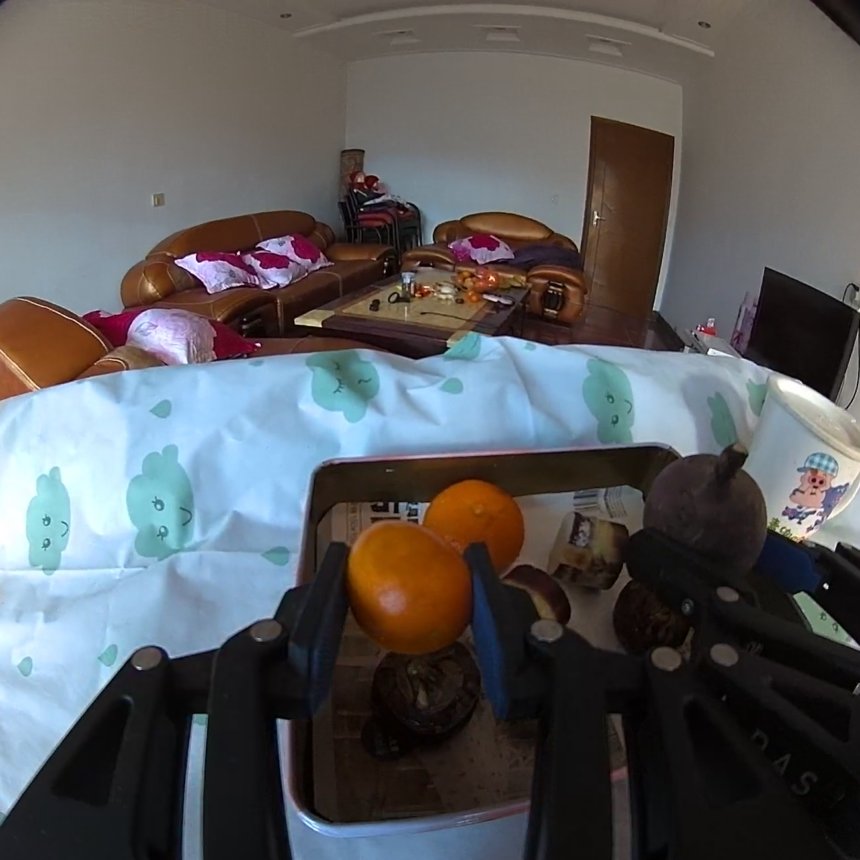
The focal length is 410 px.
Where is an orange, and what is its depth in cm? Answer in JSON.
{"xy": [409, 583], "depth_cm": 9.5}
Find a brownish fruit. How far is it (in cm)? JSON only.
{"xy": [702, 500], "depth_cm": 10.3}
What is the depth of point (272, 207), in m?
2.934
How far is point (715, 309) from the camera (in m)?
2.295
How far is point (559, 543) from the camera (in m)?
0.175
